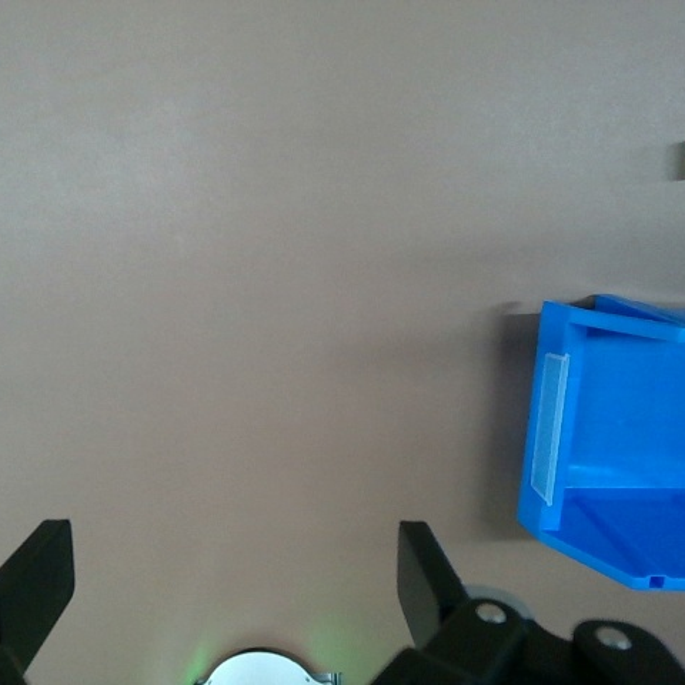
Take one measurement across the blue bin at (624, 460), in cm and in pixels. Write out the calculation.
True size ≈ 26.2 cm
Edge pixels: (620, 298), (620, 581)
Size in the image = 581 - 298 = 283 px
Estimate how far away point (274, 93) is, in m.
0.529
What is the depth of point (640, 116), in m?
0.518
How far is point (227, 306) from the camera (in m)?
0.584
